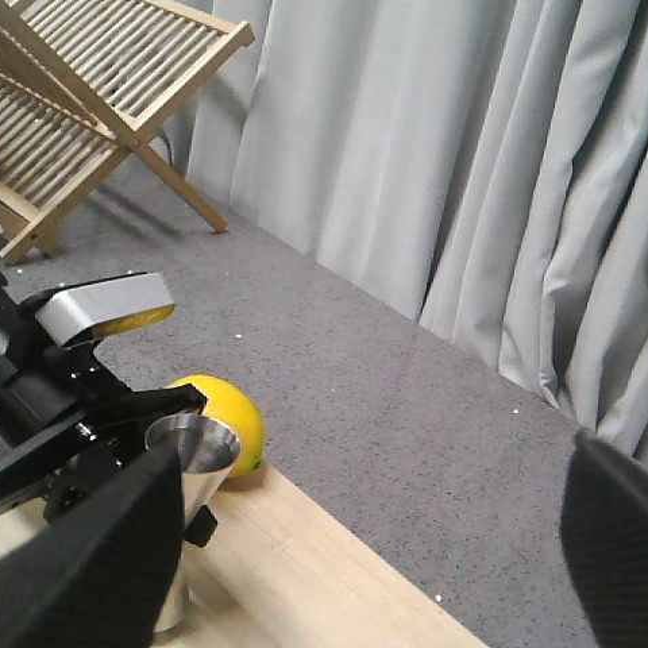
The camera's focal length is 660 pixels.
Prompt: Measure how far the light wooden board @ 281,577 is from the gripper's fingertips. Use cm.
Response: 34.4 cm

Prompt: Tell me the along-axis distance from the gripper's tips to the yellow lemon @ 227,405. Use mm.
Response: 316 mm

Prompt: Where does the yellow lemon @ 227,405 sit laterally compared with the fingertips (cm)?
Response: 10.6 cm to the left

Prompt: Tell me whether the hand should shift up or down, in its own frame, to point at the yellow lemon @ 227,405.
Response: down

